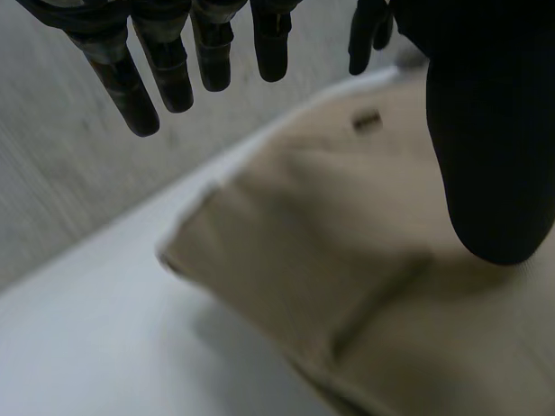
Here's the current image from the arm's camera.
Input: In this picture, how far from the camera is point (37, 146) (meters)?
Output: 0.507
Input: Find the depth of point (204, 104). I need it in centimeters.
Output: 66.1
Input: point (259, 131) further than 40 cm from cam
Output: yes
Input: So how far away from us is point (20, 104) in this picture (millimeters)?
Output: 493
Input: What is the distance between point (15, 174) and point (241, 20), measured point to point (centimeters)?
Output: 48.1
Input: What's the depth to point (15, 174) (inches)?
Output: 19.5
